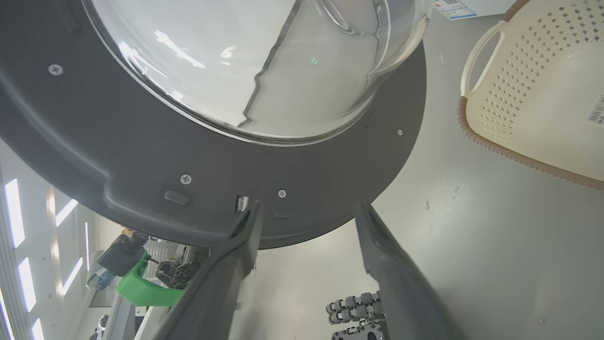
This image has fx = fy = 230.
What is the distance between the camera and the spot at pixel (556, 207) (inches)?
That's 13.6 in.
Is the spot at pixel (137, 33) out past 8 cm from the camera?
Yes
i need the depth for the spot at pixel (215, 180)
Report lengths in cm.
16.3 cm from the camera.
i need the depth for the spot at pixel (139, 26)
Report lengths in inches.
I'd say 5.3 in.
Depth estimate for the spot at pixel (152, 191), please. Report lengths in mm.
147 mm from the camera.
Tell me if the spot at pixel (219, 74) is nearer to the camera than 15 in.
Yes
